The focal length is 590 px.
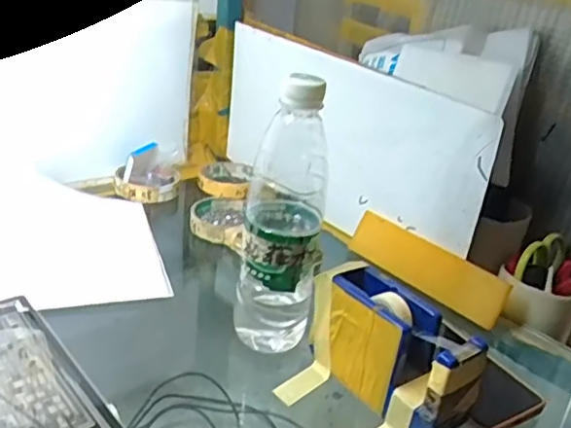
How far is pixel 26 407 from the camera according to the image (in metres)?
0.410

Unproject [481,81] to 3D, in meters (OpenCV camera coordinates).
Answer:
(0.211, -0.143, 0.633)

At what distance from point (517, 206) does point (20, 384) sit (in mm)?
559

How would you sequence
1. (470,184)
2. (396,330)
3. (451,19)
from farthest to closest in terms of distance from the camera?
(451,19) > (470,184) > (396,330)

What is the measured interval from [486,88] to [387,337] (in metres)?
0.332

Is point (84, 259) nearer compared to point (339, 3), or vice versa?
point (84, 259)

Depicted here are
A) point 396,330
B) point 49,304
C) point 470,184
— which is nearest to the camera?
point 396,330

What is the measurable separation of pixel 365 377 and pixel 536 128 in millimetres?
375

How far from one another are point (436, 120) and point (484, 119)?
0.165 ft

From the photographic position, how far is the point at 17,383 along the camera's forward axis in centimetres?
43.0

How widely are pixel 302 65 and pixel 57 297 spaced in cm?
38.5

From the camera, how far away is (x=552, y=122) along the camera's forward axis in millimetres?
638

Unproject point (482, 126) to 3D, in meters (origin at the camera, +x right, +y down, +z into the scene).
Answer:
(0.188, -0.083, 0.559)

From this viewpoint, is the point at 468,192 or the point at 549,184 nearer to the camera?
the point at 468,192

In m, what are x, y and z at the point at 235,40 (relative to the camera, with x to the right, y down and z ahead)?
(-0.070, -0.245, 0.828)

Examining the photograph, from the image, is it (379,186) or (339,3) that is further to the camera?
(339,3)

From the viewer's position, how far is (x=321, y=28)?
97.4 cm

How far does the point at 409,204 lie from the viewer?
657 millimetres

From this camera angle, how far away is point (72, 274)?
0.571 metres

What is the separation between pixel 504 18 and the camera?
687 mm

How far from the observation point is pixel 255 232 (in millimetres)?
457

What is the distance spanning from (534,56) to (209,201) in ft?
1.348

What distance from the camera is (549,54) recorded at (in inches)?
25.31
